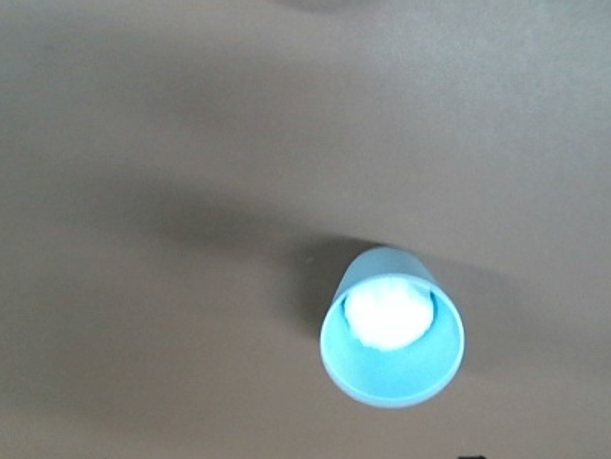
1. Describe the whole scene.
A light blue cup stands on a plain brownish-grey surface, seen from above. A bright white, rounded item sits inside it. Soft shadows fall around the cup, and most of the surface is empty.
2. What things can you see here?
A light blue cup with something white inside it, on a plain brownish-grey surface.
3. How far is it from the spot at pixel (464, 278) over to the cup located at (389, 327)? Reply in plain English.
approx 6.1 centimetres
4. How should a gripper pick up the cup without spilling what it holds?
Grip its sides gently and keep it upright.
